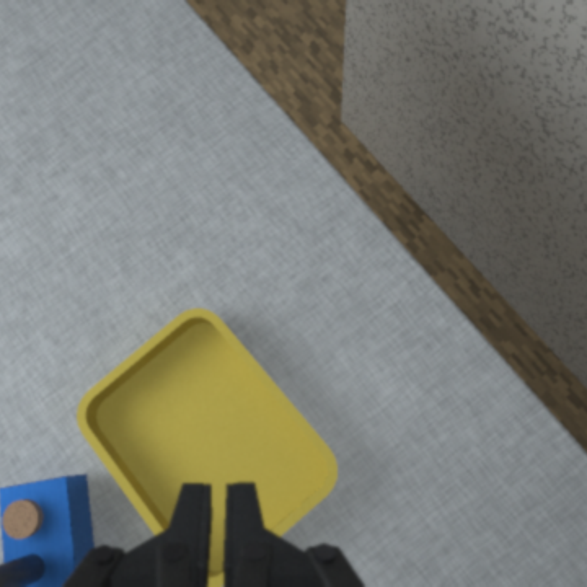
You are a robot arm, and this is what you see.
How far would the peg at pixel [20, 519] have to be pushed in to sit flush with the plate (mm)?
7
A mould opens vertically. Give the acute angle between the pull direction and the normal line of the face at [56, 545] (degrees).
0
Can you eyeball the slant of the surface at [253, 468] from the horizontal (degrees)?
0
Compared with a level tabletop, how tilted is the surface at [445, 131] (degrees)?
90
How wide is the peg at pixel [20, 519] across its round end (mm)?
22
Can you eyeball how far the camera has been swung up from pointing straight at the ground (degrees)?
14
